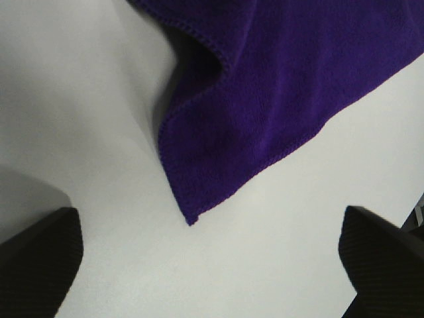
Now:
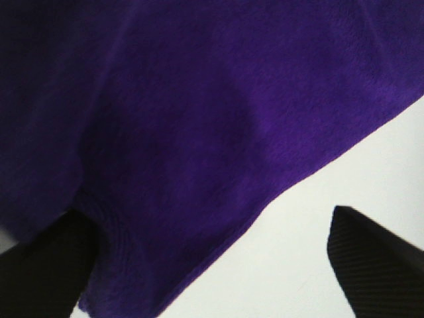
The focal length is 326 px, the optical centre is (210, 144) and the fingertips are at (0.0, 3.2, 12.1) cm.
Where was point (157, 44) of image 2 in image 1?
out of view
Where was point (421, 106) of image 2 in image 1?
out of view
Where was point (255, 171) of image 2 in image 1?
[321, 89]
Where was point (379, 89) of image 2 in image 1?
[402, 35]
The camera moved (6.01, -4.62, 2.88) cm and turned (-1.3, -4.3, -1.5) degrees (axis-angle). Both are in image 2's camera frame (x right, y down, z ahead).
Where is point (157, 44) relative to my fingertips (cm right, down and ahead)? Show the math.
Match in image 1: out of view, so can't triangulate
Estimated depth ≈ 11.9 cm
Right of the camera = (x - centre x) × depth / focal length = (157 - 210) × 11.9 / 326 = -1.9 cm
Down from the camera = (y - centre y) × depth / focal length = (44 - 144) × 11.9 / 326 = -3.7 cm
Offset = (right, down, depth) - fingertips = (-1.9, -3.7, 11.9) - (0.0, 3.2, 12.1) = (-1.9, -6.9, -0.2) cm
Between the fingers? no
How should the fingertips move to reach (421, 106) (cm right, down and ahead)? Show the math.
Match in image 1: out of view, so can't triangulate
Estimated depth ≈ 24.5 cm
Right of the camera ≈ 15.6 cm
Down from the camera ≈ -2.8 cm
Offset = (right, down, depth) - fingertips = (15.6, -2.8, 24.5) - (0.0, 3.2, 12.1) = (15.6, -6.0, 12.4) cm
Between the fingers? no
